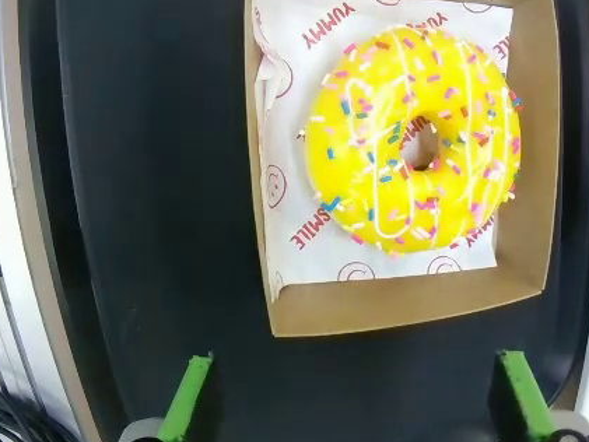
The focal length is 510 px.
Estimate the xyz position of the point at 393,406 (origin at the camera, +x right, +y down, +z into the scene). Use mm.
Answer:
(53, 101, 259)

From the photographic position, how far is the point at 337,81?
18.5cm

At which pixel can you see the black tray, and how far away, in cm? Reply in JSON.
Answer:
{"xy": [143, 72], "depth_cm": 20.4}

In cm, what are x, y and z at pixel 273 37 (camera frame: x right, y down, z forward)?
(-1.0, -7.6, 20.1)

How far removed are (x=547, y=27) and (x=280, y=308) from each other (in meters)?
0.172

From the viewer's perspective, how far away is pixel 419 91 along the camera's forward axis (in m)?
0.183

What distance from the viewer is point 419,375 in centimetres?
25.7

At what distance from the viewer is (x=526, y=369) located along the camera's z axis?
114 mm

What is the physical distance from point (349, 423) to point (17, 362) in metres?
0.281

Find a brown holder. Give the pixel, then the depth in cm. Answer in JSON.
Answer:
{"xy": [536, 141], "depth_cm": 20.8}

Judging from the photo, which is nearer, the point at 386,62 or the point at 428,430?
the point at 386,62

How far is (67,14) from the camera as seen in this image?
0.194 meters

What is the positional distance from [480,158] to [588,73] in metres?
0.094

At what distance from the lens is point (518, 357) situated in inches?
4.70

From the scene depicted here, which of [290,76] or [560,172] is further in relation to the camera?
[560,172]

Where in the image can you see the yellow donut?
(414, 139)

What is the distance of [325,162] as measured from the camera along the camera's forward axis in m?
0.189

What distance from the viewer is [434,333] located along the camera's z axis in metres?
0.253

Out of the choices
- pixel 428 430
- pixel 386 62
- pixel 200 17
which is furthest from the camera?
pixel 428 430

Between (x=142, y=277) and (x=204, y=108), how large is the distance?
8.1 centimetres
